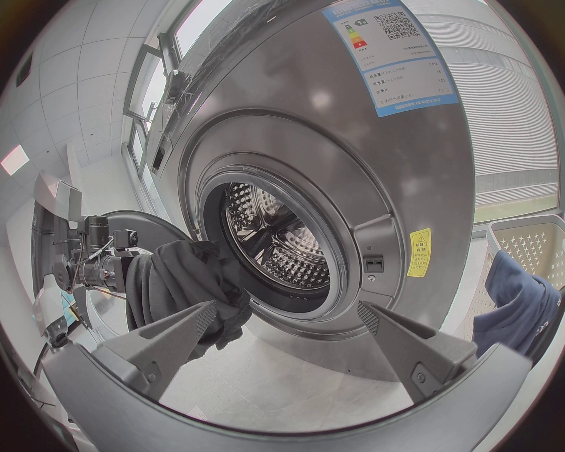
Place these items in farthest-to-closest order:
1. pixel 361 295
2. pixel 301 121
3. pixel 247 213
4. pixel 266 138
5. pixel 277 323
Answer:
pixel 247 213, pixel 277 323, pixel 361 295, pixel 266 138, pixel 301 121

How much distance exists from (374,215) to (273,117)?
0.432 ft

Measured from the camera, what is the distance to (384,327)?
63mm

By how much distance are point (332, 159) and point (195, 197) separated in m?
0.279

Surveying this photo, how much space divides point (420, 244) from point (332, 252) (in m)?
0.090

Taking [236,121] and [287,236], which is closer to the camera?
[236,121]

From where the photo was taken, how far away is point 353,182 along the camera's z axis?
0.123 metres

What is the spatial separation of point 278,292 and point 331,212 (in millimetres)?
296

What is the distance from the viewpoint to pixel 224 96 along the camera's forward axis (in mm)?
135

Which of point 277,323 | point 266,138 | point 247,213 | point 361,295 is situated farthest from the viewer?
point 247,213

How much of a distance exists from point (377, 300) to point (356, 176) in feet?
0.513

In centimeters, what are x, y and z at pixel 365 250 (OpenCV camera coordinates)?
(8.7, 2.6, 14.8)

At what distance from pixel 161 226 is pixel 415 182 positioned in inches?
17.69

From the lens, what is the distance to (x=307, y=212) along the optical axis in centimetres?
16.0

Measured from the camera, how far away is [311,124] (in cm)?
11.4

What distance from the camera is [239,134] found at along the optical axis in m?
0.161

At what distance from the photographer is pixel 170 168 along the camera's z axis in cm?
27.8

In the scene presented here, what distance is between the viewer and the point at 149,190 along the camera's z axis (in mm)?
2528

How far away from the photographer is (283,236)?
61.8 cm

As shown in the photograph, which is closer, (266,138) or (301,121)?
(301,121)

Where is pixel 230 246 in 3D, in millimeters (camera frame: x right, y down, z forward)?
(-143, 58, 399)

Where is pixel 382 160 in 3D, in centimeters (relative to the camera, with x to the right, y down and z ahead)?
(7.6, -4.9, 9.9)

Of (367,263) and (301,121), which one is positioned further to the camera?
(367,263)
